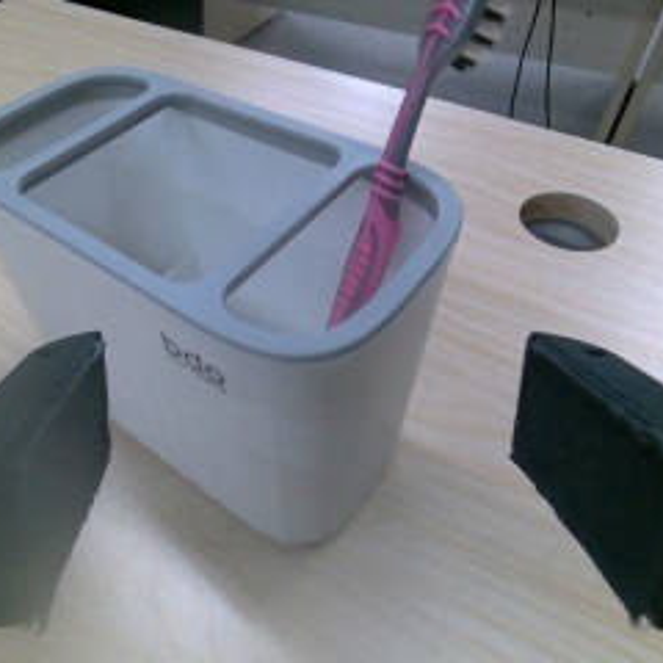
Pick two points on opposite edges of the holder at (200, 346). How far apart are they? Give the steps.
True size: about 12.4 cm
Opposite edges: (127, 430), (239, 103)
Size in pixels = sqrt((239 - 127)^2 + (430 - 103)^2) = 346 px
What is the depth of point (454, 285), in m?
0.291
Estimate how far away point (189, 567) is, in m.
0.207
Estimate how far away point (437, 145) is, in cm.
37.0
